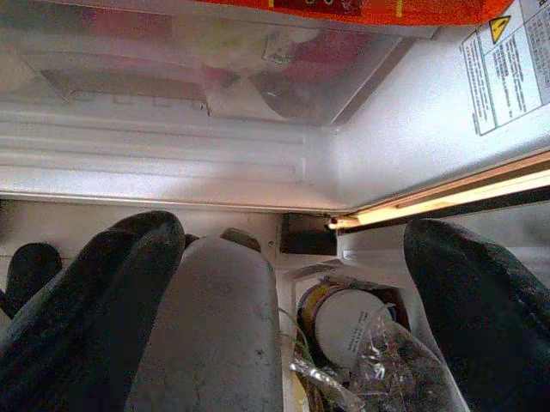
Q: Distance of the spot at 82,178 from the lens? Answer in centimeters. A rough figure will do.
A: 44cm
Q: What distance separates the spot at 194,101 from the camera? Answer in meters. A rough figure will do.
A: 0.44m
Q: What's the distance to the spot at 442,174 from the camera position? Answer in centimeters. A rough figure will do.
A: 26cm
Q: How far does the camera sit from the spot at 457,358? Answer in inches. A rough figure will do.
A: 3in
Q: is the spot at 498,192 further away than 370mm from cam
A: no
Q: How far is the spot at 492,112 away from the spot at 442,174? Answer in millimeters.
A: 64mm
